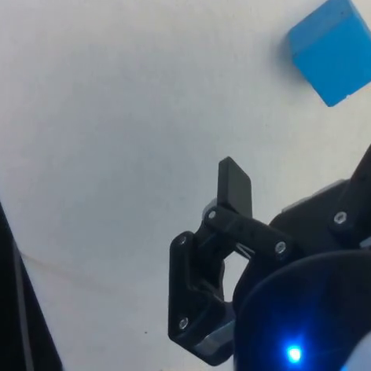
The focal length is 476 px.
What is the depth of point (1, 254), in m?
0.52
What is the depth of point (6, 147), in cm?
43.6
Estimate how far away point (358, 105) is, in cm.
40.3
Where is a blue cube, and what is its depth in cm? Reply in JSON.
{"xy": [335, 47], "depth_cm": 31.9}
